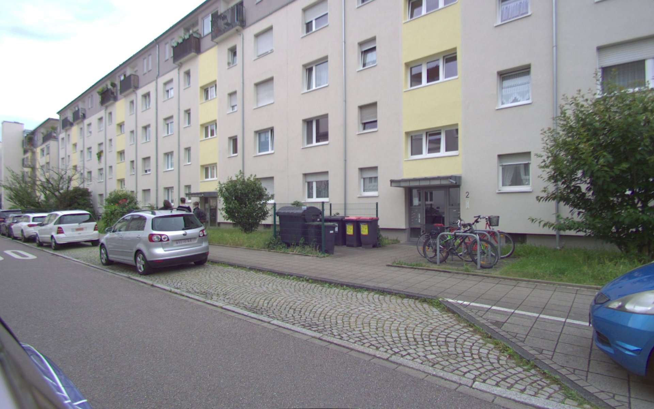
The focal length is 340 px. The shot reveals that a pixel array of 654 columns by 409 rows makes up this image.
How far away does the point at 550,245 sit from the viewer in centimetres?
1056

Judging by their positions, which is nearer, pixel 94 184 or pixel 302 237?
pixel 302 237

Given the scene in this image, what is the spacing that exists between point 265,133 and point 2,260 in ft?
41.3

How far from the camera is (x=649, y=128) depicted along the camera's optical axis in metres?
6.19

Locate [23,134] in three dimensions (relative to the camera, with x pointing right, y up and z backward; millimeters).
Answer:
(-52125, 11615, -59306)

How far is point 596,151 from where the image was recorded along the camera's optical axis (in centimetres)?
676

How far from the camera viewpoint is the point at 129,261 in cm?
870

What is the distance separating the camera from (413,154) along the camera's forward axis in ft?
46.6

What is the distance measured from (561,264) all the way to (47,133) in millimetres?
72903

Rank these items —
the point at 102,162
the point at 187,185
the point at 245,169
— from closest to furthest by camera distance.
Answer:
the point at 245,169, the point at 187,185, the point at 102,162

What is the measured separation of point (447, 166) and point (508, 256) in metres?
4.51

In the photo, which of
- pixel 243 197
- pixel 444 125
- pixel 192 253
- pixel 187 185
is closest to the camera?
pixel 192 253

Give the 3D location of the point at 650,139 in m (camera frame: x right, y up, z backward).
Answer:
(5.90, 1.12, -6.11)

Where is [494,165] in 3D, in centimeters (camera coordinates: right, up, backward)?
(581, 123, -1148)

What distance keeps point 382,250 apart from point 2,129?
73.8 metres

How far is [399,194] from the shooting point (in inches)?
543

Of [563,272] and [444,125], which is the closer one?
[563,272]

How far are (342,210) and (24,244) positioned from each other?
16.4m

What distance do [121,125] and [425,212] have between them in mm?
32804

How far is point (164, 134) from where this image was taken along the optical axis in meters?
27.7

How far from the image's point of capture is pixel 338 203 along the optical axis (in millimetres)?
15788

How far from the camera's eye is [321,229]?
33.9ft

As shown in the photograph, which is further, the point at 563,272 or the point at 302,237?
the point at 302,237
